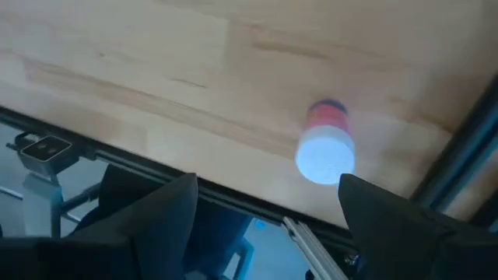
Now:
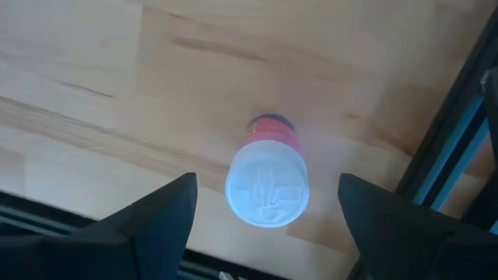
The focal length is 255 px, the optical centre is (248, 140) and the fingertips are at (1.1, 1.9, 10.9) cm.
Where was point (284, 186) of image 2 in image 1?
[337, 159]
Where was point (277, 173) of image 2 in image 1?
[331, 149]
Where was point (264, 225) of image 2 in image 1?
[322, 183]
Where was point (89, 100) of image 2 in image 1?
[190, 90]
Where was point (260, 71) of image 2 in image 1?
[322, 67]
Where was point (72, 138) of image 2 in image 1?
[179, 117]
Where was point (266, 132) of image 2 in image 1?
[325, 118]
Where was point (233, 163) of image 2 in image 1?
[300, 141]
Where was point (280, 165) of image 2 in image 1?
[334, 144]
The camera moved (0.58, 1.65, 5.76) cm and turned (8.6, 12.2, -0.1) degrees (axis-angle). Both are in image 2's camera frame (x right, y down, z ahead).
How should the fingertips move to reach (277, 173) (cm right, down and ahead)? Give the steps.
Match in image 1: (331, 149)
Lens distortion: small
Corrected for the turn = (331, 149) rotated by (-8.6, -12.2, 0.1) degrees = (275, 187)
Disparity in y = 187 − 173 = 14 px
Pixels from centre = 187 − 140 = 47 px
Depth = (focal length × move down − pixels from centre × move ahead) / disparity = (255 × 1.65 − 47 × 5.76) / 14 = (420.75 − 270.72) / 14 = 150.03 / 14 = 10.7 cm
Right of the camera = (x − centre x) × depth / focal length = (277 − 248) × 10.7 / 255 = 1.2 cm
Down from the camera = (y − centre y) × depth / focal length = (173 − 140) × 10.7 / 255 = 1.4 cm
From the fingertips = (right, down, depth) − fingertips = (1.2, 1.4, 10.7) − (1.1, 1.9, 10.9) = (0.1, -0.5, -0.2) cm
Between the fingers? yes
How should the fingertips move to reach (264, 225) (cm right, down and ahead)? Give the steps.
Match in image 1: (322, 183)
Lens distortion: small
Corrected for the turn = (322, 183) rotated by (-8.6, -12.2, 0.1) degrees = (267, 221)
Disparity in y = 221 − 225 = -4 px, too small to triangulate
Depth by eye ≈ 11.0 cm
Right of the camera = (x − centre x) × depth / focal length = (264 − 248) × 11.0 / 255 = 0.7 cm
Down from the camera = (y − centre y) × depth / focal length = (225 − 140) × 11.0 / 255 = 3.7 cm
From the fingertips = (right, down, depth) − fingertips = (0.7, 3.7, 11.0) − (1.1, 1.9, 10.9) = (-0.4, 1.8, 0.1) cm
Between the fingers? maybe
